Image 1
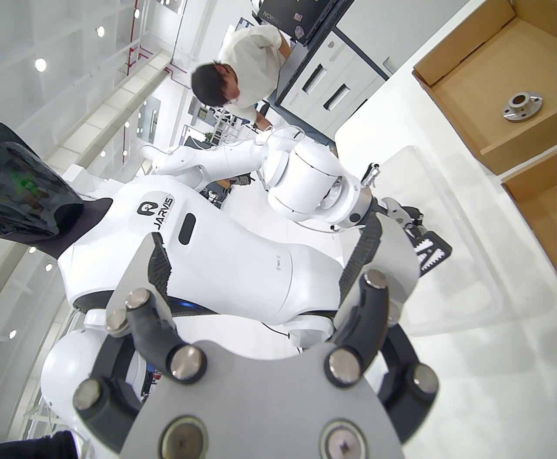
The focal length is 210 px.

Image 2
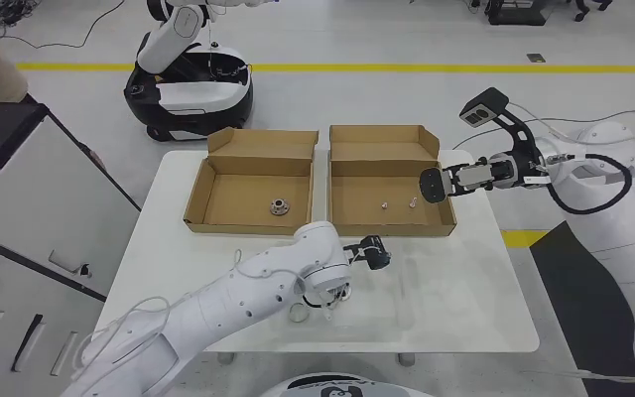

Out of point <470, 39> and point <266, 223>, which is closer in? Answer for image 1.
Point <470, 39> is closest.
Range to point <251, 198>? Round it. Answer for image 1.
The depth is 372 cm.
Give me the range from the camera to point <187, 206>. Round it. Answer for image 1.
Around 41 cm.
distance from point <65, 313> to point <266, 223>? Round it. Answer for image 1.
489 cm or so.
